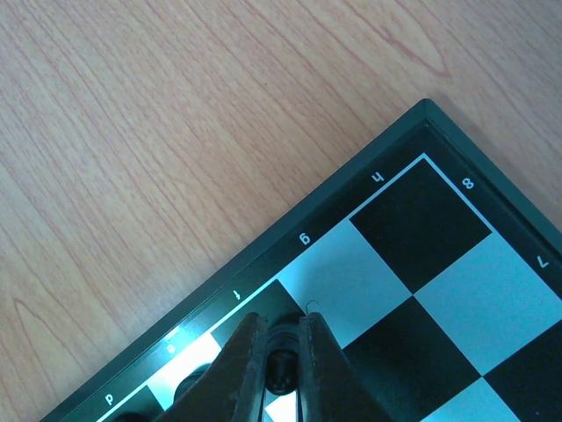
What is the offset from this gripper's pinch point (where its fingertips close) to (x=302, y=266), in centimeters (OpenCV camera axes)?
(0.6, -1.5, 2.1)

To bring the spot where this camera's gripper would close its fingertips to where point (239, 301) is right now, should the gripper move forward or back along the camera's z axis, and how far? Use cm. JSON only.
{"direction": "forward", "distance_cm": 2.5}

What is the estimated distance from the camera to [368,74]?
0.437 ft

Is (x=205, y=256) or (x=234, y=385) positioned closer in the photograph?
(x=234, y=385)

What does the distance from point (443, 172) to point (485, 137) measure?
2.9 centimetres

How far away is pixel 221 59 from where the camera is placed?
14.5 cm

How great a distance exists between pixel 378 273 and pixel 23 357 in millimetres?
161

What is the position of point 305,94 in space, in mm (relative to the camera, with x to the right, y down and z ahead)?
(9, -46, 137)

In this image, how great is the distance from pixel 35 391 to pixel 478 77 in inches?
8.87

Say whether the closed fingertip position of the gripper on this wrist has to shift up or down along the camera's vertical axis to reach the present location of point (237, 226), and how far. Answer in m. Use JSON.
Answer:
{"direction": "up", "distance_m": 0.027}

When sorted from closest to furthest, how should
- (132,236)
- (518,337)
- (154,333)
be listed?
(518,337)
(154,333)
(132,236)

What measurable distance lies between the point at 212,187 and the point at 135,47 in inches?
2.93

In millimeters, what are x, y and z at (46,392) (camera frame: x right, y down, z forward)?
(-104, 81, 151)

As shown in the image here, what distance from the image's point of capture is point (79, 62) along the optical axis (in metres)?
0.158

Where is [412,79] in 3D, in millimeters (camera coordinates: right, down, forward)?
(50, -50, 130)

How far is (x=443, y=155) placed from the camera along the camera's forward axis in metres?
0.111

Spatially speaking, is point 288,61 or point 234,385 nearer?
point 234,385

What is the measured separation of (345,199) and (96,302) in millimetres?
117

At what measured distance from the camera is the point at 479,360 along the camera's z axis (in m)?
0.105

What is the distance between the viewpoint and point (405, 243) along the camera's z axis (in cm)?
11.1

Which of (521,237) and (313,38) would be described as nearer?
(521,237)

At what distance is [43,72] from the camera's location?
161 millimetres

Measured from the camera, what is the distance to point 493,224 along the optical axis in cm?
10.7

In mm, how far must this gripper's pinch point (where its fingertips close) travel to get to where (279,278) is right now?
25

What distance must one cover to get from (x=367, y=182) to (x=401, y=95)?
4.2 cm

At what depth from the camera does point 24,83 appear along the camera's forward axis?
0.163 metres

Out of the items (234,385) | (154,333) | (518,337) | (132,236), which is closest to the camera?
(234,385)
